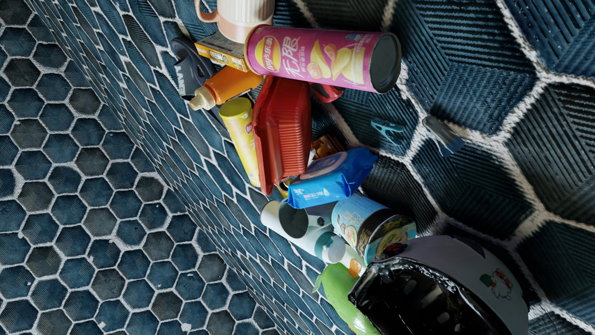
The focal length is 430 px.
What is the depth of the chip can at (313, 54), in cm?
54.9
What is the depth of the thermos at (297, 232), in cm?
94.4
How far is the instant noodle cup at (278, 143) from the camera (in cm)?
69.1
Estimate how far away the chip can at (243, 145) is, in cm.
97.0
